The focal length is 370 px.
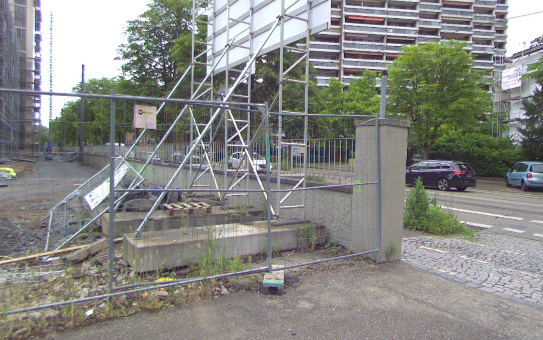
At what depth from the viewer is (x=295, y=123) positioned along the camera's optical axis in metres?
43.4

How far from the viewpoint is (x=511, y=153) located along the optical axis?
27.3 m

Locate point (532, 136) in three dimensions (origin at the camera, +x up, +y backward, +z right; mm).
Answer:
(2202, -25262, 18084)

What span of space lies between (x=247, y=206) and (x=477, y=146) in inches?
1094

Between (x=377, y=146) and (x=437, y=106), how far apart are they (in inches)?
950

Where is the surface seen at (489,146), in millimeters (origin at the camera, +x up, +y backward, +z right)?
(1776, -28797, 17157)

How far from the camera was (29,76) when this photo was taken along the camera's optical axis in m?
63.2

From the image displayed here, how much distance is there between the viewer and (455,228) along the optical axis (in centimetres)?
837

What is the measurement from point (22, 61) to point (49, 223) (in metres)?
70.3

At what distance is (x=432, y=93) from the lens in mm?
29103

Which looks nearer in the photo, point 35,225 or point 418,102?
point 35,225

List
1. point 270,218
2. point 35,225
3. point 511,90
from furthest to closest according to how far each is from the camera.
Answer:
1. point 511,90
2. point 35,225
3. point 270,218

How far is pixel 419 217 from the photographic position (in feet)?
27.4

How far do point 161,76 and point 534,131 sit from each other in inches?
1024

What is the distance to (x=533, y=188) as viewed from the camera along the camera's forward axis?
19848 mm

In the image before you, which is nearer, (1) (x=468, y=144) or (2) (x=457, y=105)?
(2) (x=457, y=105)

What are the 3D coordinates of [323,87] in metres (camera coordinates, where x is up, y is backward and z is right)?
(11.20, -52.01, 7.37)

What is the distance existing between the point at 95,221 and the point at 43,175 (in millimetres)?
15760

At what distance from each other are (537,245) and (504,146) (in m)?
24.9

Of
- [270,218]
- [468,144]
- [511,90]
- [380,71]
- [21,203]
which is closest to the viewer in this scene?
[380,71]

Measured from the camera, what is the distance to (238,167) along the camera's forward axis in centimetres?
783

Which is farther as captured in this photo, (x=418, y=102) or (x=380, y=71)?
(x=418, y=102)

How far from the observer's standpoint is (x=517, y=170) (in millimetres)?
20613
